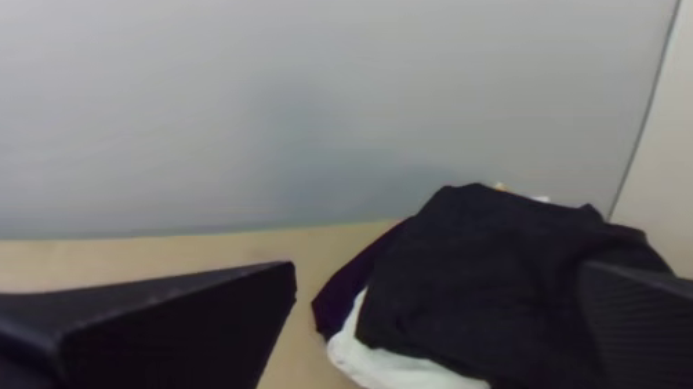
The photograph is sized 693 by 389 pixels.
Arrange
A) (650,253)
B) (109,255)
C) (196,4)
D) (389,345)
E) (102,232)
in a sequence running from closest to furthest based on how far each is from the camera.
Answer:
(650,253), (389,345), (196,4), (109,255), (102,232)

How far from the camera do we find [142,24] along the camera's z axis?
1.491 ft

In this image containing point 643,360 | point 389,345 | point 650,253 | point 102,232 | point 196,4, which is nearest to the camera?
point 643,360

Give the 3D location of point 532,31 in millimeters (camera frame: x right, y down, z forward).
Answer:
(226, -204, 531)

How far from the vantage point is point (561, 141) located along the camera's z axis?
0.647 meters

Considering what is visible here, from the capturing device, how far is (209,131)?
0.545 m

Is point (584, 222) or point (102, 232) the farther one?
point (102, 232)

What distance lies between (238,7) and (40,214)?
39.9 cm

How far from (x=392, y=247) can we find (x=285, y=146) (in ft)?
0.833

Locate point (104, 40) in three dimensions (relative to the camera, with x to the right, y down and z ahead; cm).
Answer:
(-27.5, -15.9, 45.6)

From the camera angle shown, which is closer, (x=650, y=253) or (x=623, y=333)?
(x=623, y=333)

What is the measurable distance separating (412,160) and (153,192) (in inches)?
13.46

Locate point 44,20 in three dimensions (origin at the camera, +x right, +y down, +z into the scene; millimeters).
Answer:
(-348, -178, 425)

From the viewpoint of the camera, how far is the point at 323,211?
64.3 centimetres

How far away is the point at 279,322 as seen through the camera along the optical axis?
0.104 meters

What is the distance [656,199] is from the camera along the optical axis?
77.3 centimetres

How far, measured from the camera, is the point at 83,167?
53.9 cm

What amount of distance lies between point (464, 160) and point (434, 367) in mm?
382

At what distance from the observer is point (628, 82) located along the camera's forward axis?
0.601 m

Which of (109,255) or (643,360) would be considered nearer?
(643,360)

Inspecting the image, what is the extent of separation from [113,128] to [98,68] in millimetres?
77

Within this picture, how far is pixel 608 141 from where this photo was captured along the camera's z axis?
663 millimetres

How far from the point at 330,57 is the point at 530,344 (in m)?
0.378
